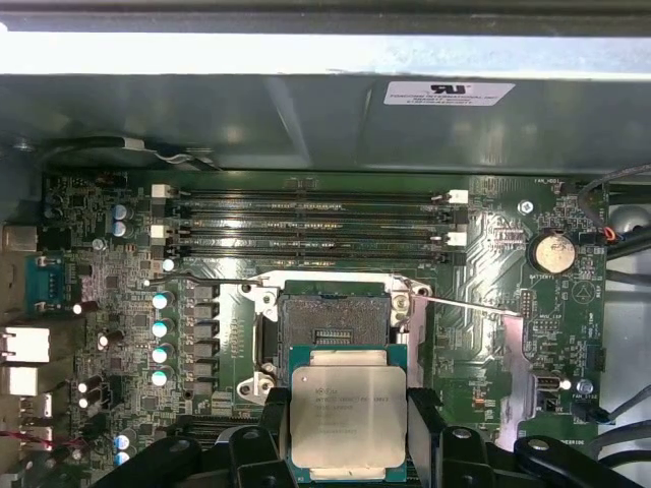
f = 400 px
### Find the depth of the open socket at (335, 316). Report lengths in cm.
21.3

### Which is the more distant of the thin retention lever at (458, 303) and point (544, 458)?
thin retention lever at (458, 303)

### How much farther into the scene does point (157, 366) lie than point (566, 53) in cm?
15.7

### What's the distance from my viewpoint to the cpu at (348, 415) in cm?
14.9

